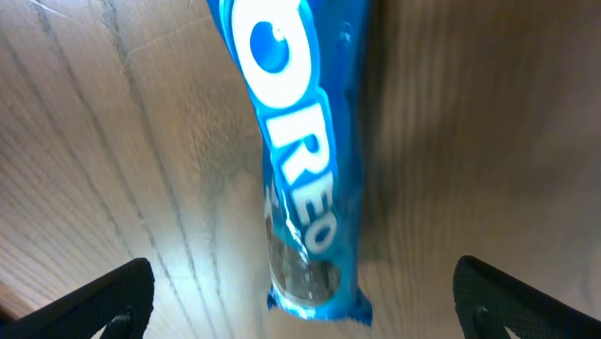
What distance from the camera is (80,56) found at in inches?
4.42

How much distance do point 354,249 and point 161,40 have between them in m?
0.111

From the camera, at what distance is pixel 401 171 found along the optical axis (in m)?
0.150

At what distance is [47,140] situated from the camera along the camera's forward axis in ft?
0.431

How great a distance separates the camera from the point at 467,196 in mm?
161

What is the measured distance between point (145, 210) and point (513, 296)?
0.507 feet

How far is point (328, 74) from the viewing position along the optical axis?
0.258 ft

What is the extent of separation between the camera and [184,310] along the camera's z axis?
0.689ft

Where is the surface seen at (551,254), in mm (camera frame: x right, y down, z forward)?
(157, 53, 193)

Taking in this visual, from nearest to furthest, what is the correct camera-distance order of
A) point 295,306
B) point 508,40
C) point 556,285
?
point 508,40 < point 295,306 < point 556,285

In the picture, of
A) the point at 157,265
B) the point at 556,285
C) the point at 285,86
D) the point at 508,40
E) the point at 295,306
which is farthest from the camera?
the point at 556,285

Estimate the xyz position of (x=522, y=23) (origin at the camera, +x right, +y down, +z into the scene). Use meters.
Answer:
(0.081, -0.054, 0.112)

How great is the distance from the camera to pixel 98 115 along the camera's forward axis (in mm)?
126

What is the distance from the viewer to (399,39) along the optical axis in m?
0.114

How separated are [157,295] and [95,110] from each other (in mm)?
130

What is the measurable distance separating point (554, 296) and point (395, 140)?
193 mm

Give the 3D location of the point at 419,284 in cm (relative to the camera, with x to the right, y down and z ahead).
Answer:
(7.9, 7.6, 20.4)

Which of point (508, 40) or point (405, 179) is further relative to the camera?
point (405, 179)

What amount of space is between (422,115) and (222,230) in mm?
116

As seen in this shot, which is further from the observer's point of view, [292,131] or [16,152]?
[16,152]

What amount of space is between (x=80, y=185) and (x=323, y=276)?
0.122 meters

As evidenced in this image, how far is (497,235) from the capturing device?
18.0 centimetres

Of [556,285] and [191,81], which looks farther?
[556,285]
